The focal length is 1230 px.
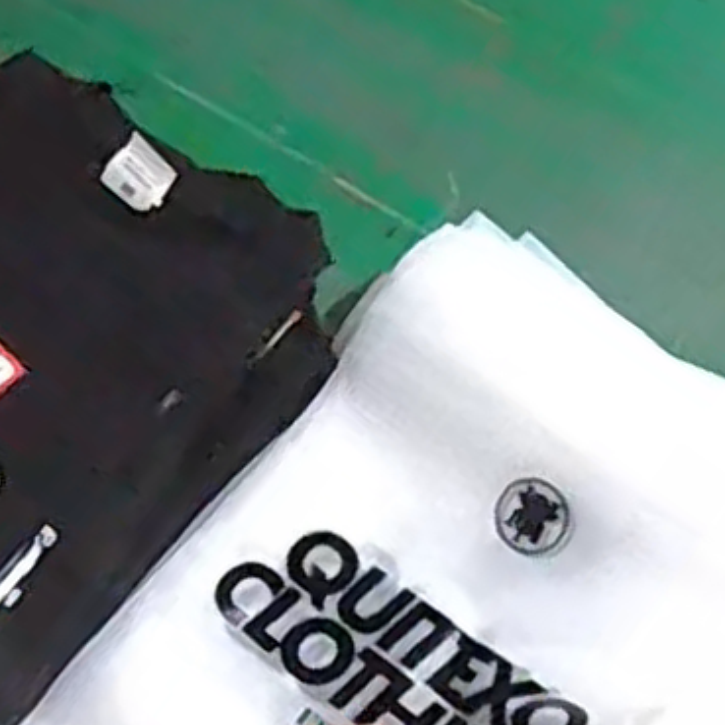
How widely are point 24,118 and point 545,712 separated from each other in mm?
412

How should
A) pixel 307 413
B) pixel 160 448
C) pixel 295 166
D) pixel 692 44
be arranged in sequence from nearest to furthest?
pixel 160 448 → pixel 307 413 → pixel 295 166 → pixel 692 44

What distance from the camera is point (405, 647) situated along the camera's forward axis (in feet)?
1.932

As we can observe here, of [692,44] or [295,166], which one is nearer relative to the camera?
[295,166]

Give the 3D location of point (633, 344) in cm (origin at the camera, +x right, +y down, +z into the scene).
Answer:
(13.7, -0.9, 62.1)

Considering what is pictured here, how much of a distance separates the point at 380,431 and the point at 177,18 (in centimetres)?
39.3

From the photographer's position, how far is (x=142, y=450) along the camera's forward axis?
1.884ft

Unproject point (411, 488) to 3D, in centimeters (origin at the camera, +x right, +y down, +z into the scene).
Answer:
(2.5, 6.2, 61.8)

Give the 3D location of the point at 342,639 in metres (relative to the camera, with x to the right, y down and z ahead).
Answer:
(-0.009, 0.132, 0.595)

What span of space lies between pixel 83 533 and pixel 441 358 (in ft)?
0.642

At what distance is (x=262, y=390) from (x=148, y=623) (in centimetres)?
12.5

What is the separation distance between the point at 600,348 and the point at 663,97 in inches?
12.64

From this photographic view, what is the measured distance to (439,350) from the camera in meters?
0.630

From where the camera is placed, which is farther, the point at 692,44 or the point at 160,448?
the point at 692,44

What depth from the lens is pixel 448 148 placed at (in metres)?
0.842

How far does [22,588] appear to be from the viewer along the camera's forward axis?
551 mm

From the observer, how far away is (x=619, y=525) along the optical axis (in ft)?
1.934

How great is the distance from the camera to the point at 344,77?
2.831 feet

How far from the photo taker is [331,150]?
0.821 metres

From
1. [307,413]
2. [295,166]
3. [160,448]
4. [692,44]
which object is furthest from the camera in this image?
[692,44]

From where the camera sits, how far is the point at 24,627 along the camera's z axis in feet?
1.827

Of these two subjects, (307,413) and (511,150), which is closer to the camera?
(307,413)

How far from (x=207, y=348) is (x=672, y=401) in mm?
230
